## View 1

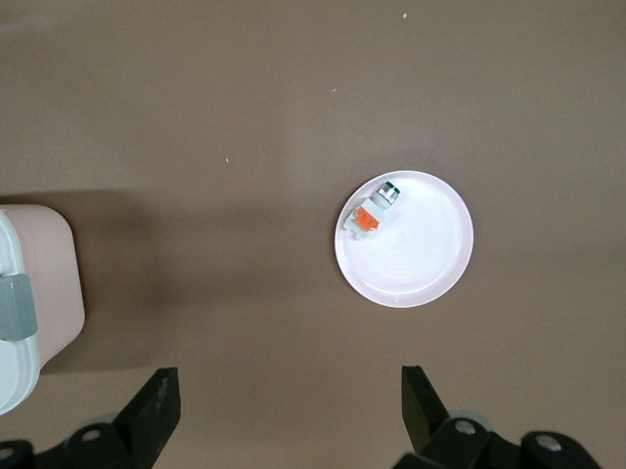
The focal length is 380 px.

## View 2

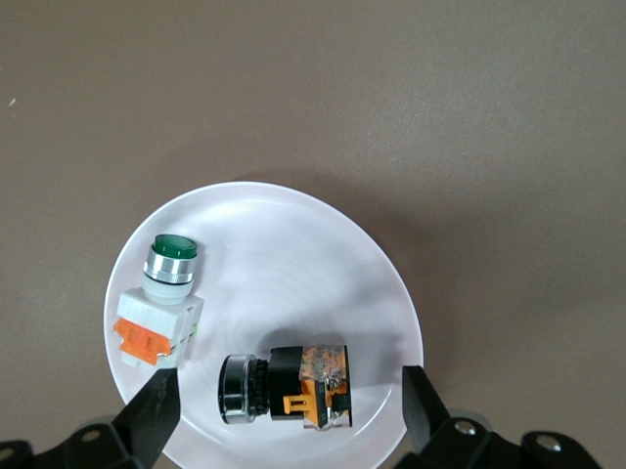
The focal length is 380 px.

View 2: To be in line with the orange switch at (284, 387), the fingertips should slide 0.5 centimeters left.
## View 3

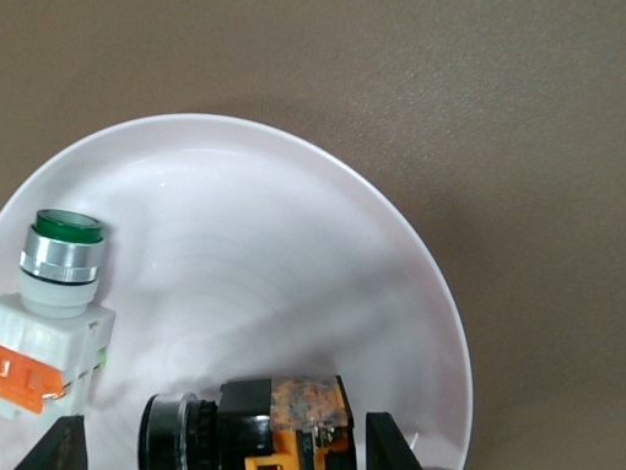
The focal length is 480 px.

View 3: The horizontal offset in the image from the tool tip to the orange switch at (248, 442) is 0.8 centimeters right.
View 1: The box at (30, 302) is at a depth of 37.9 centimeters.
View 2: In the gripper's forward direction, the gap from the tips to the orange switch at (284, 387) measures 2.5 centimeters.
